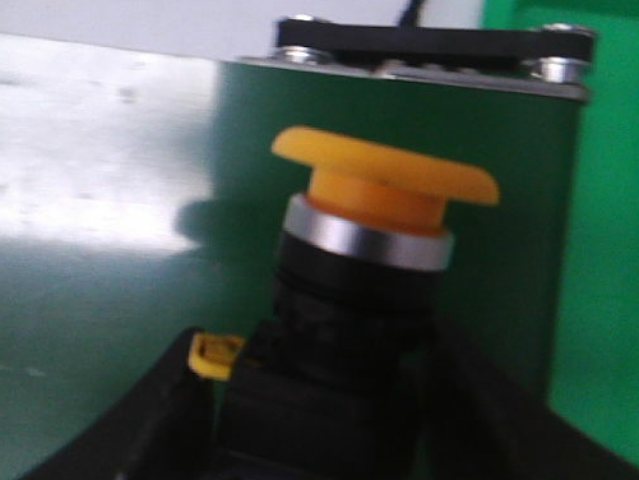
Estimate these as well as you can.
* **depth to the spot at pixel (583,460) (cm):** 7
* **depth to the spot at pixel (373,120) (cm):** 22
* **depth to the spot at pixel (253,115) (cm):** 22
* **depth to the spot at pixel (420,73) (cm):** 22
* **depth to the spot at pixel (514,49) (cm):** 23
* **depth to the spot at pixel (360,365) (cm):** 10
